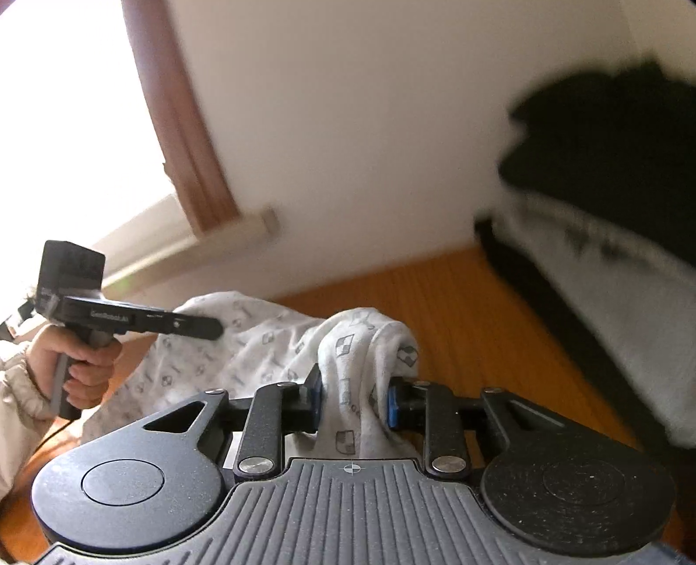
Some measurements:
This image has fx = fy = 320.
Tell me the distance from the camera to the surface at [604, 417]. In centimeters, please.
about 13.2 cm
How far away from the viewer does the surface at [317, 23] sit? In centimeters, please.
about 27.4 cm
Farther one, the surface at [190, 406] or the surface at [98, 112]?
the surface at [98, 112]
Which has the larger distance to the camera, the surface at [349, 286] or the surface at [441, 81]?
the surface at [349, 286]
